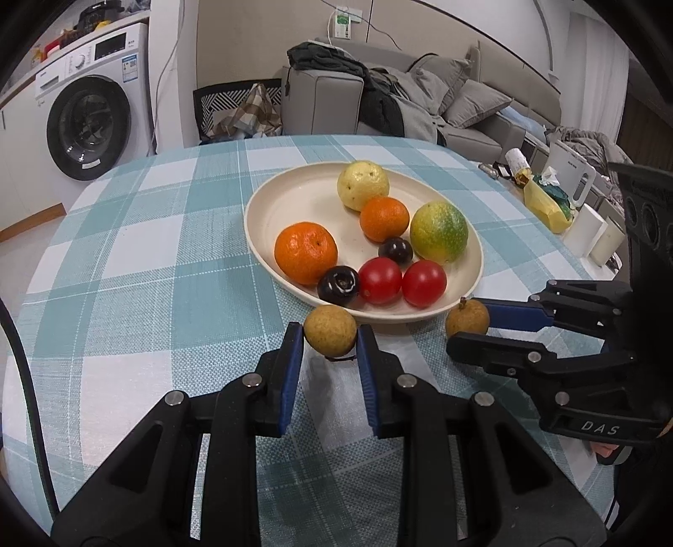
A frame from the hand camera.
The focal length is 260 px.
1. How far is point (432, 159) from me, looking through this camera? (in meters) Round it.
~0.40 meters
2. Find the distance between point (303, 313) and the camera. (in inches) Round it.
~6 inches
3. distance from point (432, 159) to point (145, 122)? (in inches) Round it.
~43 inches
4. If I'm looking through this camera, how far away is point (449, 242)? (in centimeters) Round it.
~17 centimeters
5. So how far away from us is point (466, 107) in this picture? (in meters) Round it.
~1.18 meters
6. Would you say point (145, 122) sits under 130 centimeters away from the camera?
yes
